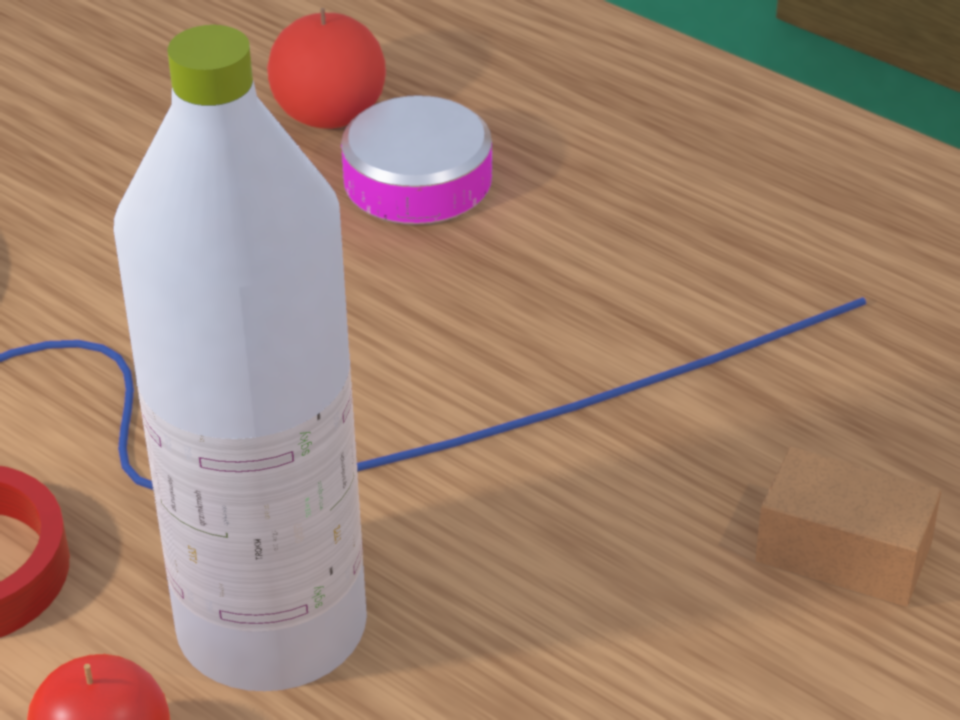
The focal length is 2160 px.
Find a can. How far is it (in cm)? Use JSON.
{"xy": [417, 160], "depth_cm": 120.6}
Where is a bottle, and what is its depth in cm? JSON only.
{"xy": [244, 378], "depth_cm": 84.3}
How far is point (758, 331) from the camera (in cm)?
114.7
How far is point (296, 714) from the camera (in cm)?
95.6
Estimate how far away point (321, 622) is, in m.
0.95
